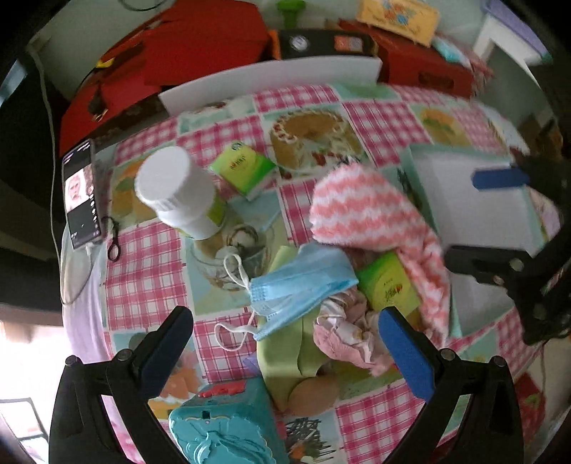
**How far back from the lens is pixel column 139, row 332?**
7.9 inches

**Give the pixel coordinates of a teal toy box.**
column 221, row 425

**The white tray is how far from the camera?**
8.9 inches

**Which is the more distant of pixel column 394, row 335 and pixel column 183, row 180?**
pixel column 183, row 180

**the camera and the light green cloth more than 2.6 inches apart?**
yes

